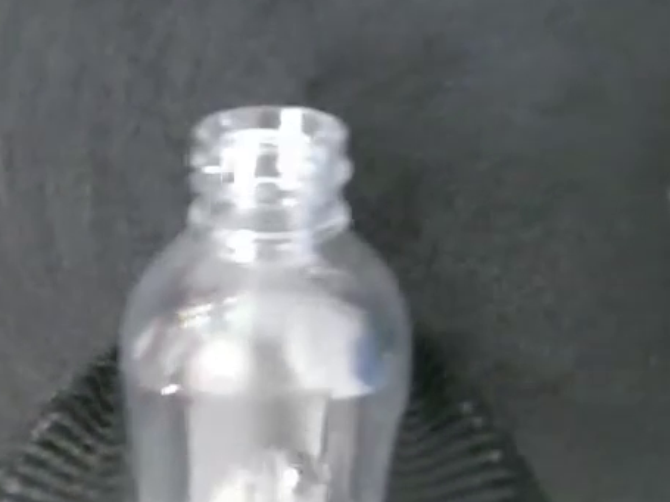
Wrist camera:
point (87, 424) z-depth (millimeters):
101
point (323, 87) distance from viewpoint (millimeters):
106
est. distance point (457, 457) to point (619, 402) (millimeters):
53
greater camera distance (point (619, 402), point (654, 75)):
point (619, 402)
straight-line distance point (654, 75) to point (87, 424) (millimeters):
103
